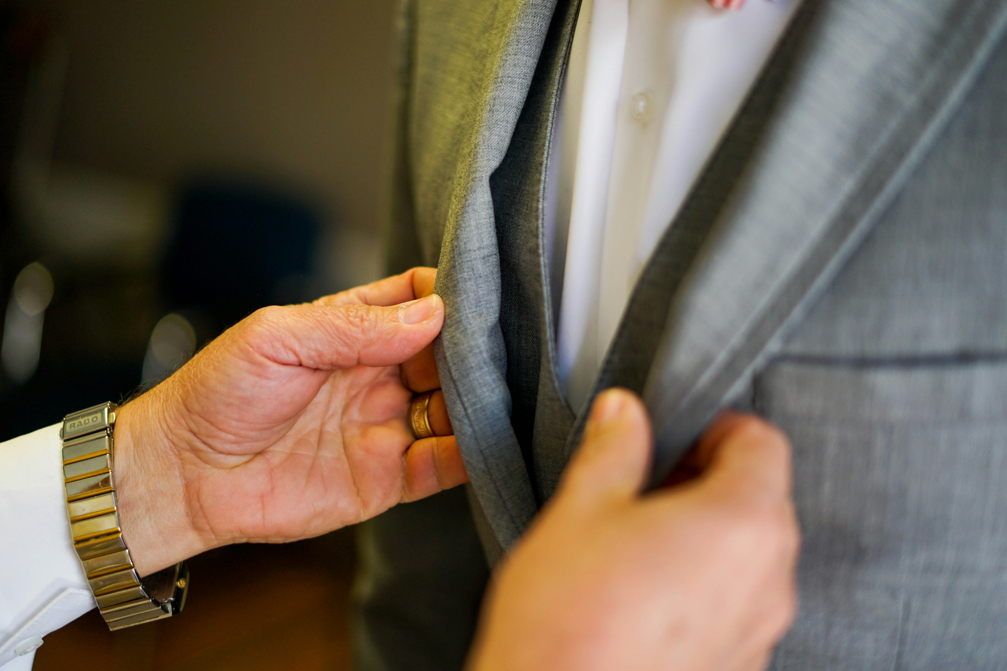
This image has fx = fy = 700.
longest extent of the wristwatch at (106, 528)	0.070 m
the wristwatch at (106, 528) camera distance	0.219 m
